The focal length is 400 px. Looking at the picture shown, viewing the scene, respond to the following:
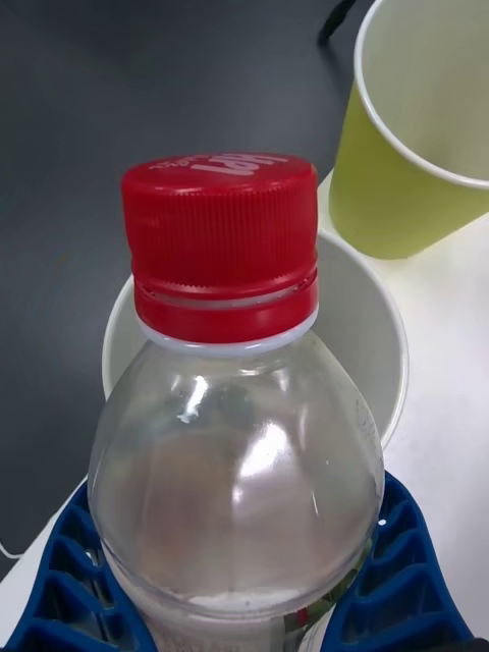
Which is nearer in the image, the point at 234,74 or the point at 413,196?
the point at 413,196

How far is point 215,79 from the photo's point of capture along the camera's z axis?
1.40m

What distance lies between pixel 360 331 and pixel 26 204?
1.35 meters

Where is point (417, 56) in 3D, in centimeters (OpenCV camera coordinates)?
(17.5, -27.2, 39.8)

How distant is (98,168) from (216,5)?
765 millimetres

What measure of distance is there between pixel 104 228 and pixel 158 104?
1.607ft

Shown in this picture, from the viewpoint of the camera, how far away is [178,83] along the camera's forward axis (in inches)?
55.17

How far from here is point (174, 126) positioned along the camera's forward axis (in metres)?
1.37

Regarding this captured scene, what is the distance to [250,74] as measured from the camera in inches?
55.27

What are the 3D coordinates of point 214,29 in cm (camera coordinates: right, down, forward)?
(-10.5, -108.6, 144.0)

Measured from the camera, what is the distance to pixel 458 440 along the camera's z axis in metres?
0.48

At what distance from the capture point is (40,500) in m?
1.15

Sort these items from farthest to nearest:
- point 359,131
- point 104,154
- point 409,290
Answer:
point 104,154 → point 409,290 → point 359,131

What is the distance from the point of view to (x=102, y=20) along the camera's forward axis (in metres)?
1.45

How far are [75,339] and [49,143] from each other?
0.70 metres

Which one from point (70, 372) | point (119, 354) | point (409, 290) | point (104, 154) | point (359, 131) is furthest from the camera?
point (104, 154)

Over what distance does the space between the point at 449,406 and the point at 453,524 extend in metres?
0.14

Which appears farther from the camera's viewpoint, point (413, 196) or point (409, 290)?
point (409, 290)

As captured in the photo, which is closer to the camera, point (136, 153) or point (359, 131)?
point (359, 131)

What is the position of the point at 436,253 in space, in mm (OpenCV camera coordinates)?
(258, -100, 532)

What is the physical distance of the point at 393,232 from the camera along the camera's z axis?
431 mm

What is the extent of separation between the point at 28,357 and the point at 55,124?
2.648 ft

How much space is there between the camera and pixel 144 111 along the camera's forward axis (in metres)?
1.38
